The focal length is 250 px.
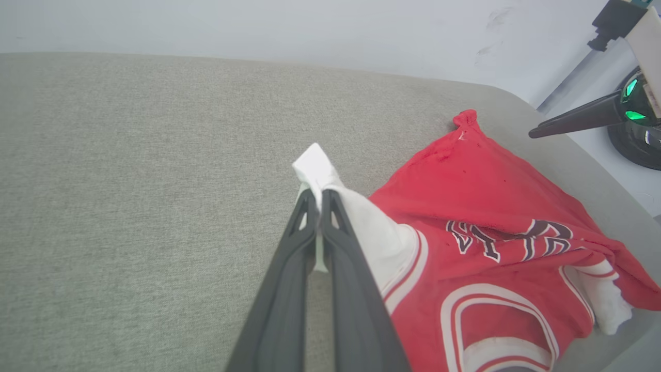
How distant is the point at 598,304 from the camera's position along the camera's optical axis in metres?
0.232

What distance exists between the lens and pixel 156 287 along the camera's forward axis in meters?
0.164

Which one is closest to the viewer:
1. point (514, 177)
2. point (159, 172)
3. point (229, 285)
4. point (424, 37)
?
point (229, 285)

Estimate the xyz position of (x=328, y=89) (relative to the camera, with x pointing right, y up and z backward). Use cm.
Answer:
(-0.2, 13.4, -37.7)

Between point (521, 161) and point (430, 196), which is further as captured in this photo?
point (521, 161)

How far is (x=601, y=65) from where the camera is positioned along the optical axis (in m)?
0.851

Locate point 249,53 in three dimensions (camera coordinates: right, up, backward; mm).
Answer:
(-180, 283, -562)

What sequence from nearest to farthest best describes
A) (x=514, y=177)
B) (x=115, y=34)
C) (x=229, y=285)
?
1. (x=229, y=285)
2. (x=514, y=177)
3. (x=115, y=34)

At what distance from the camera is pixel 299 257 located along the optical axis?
0.231 ft

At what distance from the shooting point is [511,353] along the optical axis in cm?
19.2

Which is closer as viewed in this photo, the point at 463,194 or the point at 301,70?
the point at 463,194

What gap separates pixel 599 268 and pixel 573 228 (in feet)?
0.140

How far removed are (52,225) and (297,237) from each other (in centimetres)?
21.0

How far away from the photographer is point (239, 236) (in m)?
0.198

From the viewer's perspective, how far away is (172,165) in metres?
0.223

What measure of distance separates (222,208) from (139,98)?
178 mm

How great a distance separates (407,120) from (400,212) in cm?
17.9

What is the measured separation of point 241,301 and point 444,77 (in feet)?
2.732

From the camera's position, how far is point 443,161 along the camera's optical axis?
311 mm

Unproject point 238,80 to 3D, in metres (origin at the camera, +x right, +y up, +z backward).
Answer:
(-0.124, 0.134, -0.343)

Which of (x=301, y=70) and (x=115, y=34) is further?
(x=115, y=34)

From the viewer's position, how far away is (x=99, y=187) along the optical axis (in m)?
0.195

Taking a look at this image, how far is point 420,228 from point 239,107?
0.790 ft
